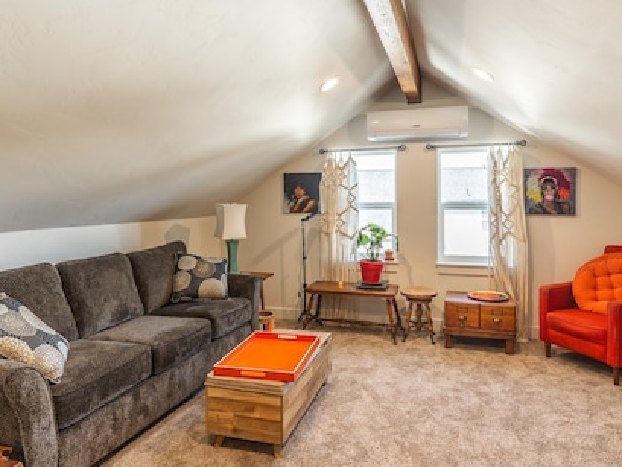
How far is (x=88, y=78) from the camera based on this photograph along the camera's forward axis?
1.99 metres

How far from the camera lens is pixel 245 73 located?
8.59 ft

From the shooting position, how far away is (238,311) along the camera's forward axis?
3544mm

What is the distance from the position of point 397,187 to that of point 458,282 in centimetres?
115

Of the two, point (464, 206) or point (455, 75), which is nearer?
point (455, 75)

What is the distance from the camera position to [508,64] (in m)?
2.48

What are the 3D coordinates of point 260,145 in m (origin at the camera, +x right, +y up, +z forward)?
(-0.44, 0.79, 3.87)

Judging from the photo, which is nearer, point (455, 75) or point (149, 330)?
point (149, 330)

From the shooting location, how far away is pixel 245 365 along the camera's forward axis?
251cm

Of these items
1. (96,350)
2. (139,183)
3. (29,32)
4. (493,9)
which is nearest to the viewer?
(29,32)

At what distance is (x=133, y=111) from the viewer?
2414 mm

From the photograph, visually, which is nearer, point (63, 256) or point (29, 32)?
point (29, 32)

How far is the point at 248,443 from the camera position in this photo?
2512 mm

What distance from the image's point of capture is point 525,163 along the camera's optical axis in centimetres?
411

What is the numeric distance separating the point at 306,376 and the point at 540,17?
220 cm

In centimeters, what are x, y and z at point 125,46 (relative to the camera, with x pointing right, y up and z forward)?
(-80, 82, 190)

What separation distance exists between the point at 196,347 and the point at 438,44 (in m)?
2.67

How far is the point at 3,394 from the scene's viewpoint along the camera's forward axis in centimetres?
187

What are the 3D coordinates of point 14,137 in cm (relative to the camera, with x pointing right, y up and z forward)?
(-141, 46, 215)

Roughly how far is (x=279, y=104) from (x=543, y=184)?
8.69 feet

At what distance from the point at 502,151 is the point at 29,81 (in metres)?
3.77

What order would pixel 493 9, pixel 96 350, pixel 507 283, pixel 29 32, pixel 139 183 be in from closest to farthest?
pixel 29 32, pixel 493 9, pixel 96 350, pixel 139 183, pixel 507 283

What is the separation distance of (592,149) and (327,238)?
102 inches
